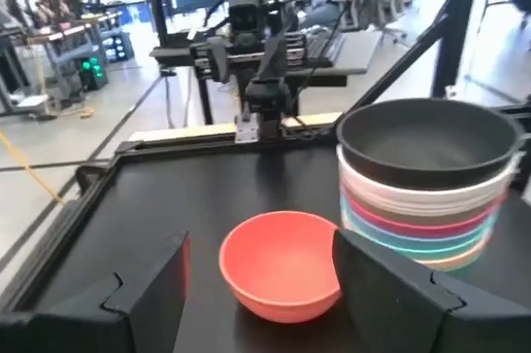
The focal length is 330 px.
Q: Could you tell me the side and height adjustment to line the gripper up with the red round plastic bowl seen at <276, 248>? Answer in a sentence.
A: Depth aside, aligning with the red round plastic bowl seen at <276, 248> needs a move of 0.048 metres right and 0.171 metres down.
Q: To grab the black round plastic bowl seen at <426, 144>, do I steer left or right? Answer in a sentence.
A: The lateral correction needed for the black round plastic bowl seen at <426, 144> is to the right.
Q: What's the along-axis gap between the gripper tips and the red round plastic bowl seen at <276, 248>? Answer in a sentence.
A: In the gripper's forward direction, the gap from the tips to the red round plastic bowl seen at <276, 248> measures 0.295 metres.
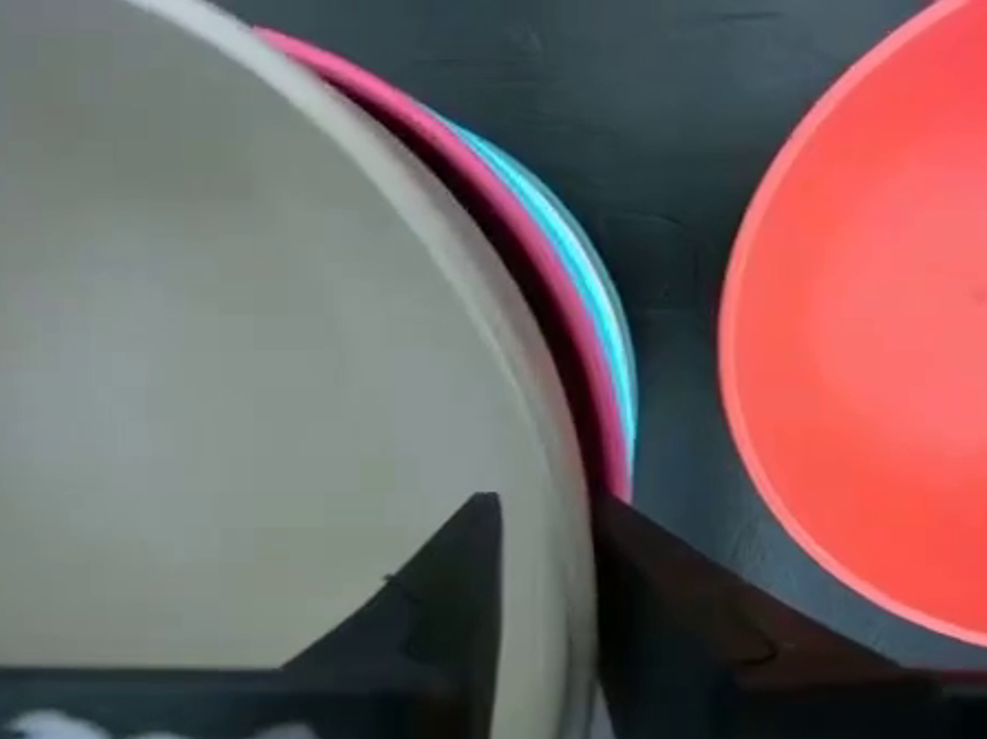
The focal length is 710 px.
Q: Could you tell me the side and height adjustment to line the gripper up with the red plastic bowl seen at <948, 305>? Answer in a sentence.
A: Depth aside, aligning with the red plastic bowl seen at <948, 305> needs a move of 0.123 metres right and 0.010 metres up.
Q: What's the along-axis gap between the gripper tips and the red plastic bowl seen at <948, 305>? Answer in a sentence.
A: In the gripper's forward direction, the gap from the tips to the red plastic bowl seen at <948, 305> measures 0.099 metres.
